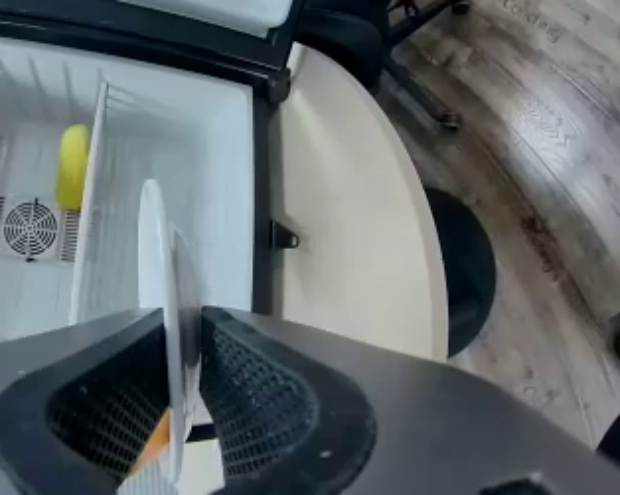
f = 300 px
At what distance from the camera does the spot at pixel (153, 133) appear?
387 millimeters.
Could you figure out which of the spot at pixel (265, 265) and the spot at pixel (344, 190) is farther away?
The spot at pixel (265, 265).
Please estimate how far the spot at pixel (344, 190) lies from the spot at pixel (265, 265).
117 millimeters.
Out of the spot at pixel (178, 38) and the spot at pixel (38, 208), which one is the farther away?
The spot at pixel (38, 208).
I want to know how far the spot at pixel (12, 292) is from the camera.
295 millimeters.
Work out how far the spot at pixel (362, 83) is from the camera's viewpoint.
668 millimeters.
